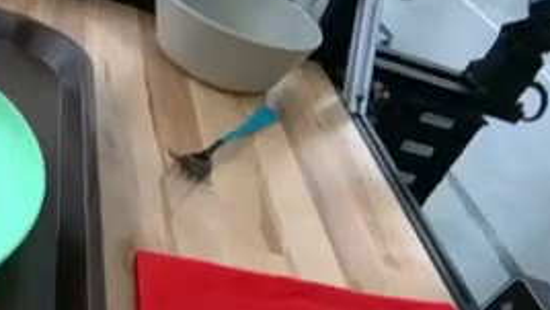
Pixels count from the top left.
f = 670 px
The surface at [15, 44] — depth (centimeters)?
About 56 centimeters
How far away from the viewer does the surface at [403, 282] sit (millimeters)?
About 520 millimeters
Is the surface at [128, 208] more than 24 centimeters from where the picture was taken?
Yes
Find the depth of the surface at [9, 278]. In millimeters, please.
About 334 millimeters
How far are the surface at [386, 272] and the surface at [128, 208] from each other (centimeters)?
About 20 centimeters
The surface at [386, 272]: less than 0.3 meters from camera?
No
